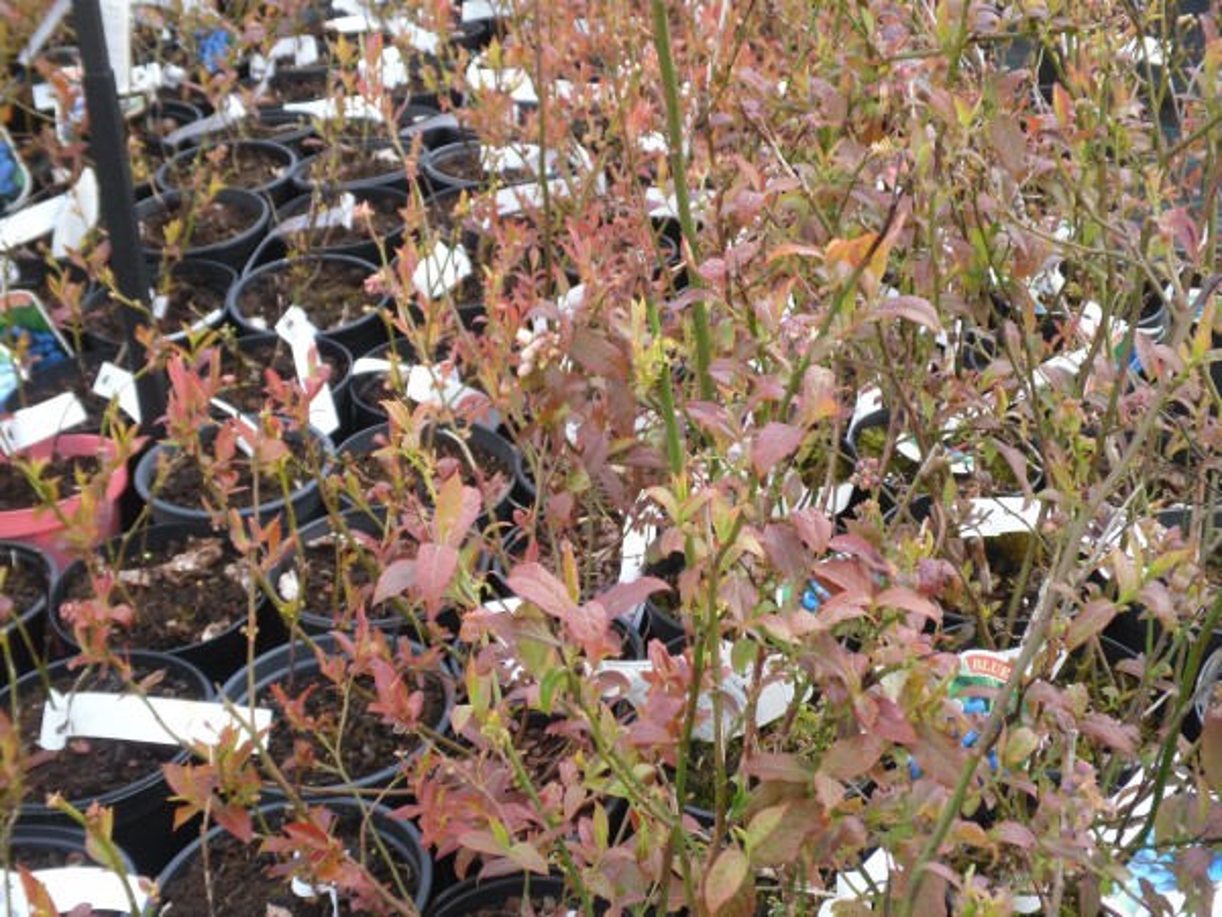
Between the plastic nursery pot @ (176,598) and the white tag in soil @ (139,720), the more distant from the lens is the plastic nursery pot.
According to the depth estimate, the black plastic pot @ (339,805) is 1.30m from the camera.
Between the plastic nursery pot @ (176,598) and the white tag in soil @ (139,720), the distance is 0.29m.
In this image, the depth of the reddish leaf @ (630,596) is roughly 0.92m.
